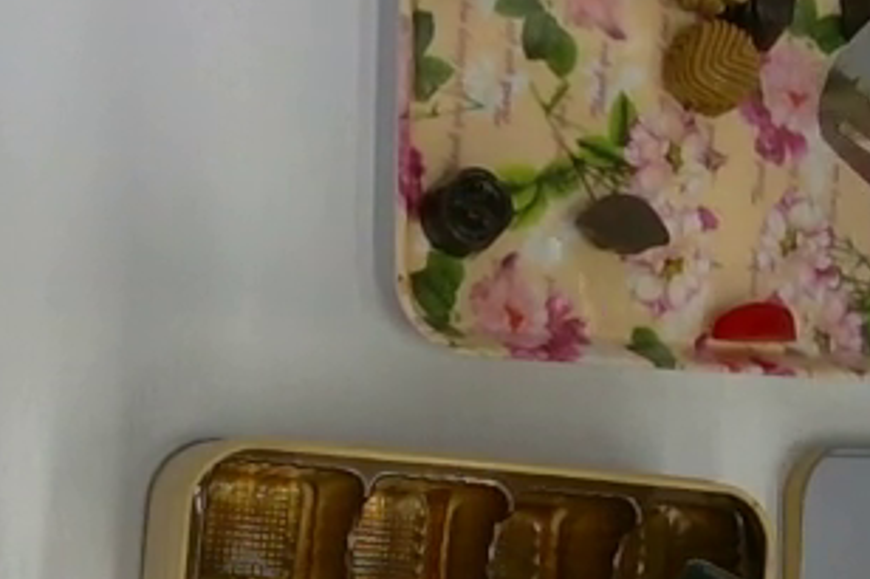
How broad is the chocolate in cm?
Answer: Best guess: 2.8 centimetres.
